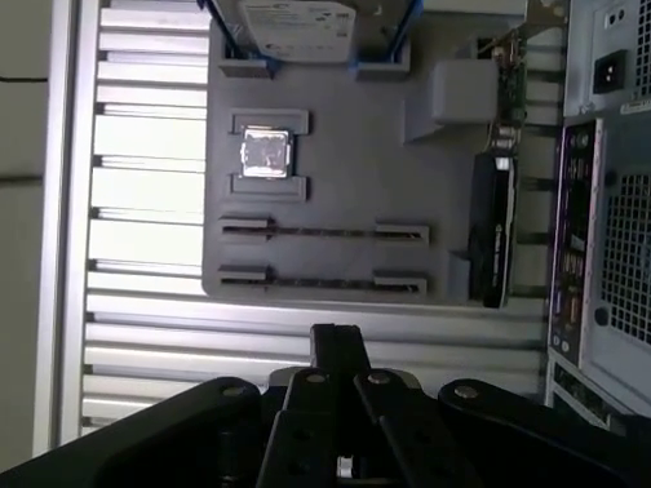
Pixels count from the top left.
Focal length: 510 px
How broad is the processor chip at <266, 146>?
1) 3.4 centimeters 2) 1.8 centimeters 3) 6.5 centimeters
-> 1
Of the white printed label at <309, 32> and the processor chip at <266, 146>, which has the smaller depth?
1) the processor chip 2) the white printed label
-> 2
